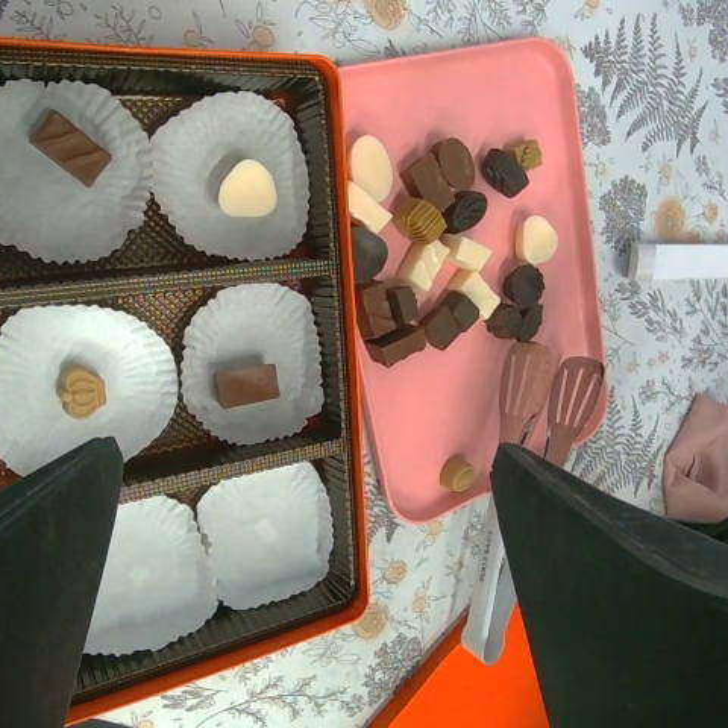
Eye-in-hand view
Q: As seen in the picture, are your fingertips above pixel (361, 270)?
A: no
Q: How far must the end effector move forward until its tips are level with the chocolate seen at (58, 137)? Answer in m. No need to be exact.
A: 0.21 m
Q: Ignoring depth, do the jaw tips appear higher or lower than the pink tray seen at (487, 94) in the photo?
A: lower
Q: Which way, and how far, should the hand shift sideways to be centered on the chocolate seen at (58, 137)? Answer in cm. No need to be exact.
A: 13 cm left
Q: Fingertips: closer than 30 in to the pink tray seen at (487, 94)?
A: yes
